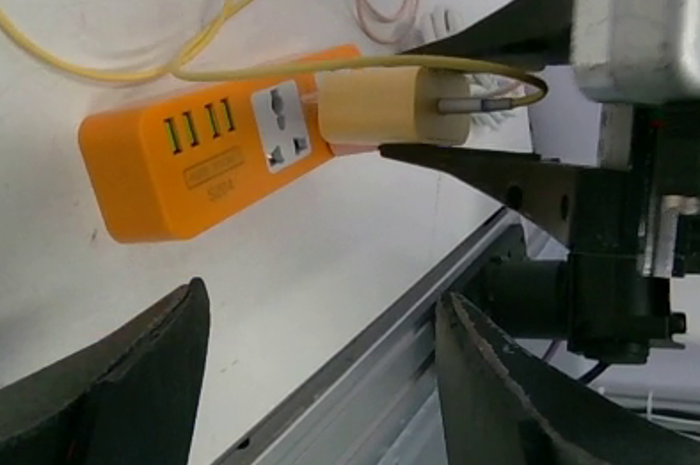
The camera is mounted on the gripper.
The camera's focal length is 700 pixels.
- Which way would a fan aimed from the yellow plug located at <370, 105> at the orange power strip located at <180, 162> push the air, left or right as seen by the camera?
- Left.
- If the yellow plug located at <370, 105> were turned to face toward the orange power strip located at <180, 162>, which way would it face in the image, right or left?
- Left.
